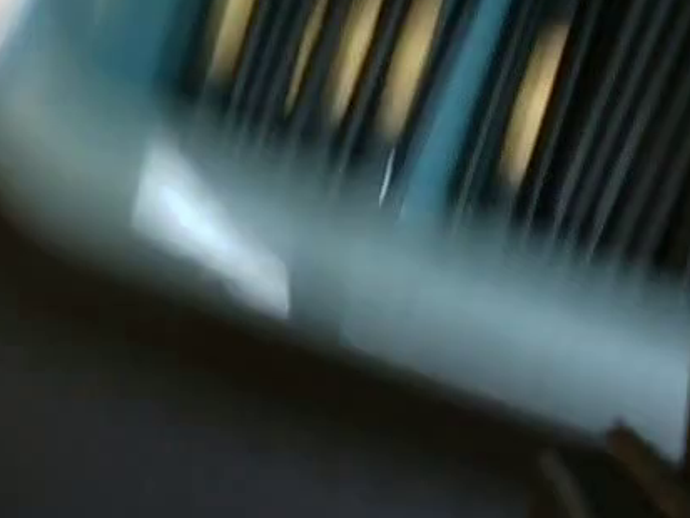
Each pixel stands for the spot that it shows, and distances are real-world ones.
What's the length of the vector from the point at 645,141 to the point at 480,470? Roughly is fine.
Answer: 78 mm
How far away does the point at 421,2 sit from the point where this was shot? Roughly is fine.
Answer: 328 mm
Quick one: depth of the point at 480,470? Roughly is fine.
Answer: 329 mm
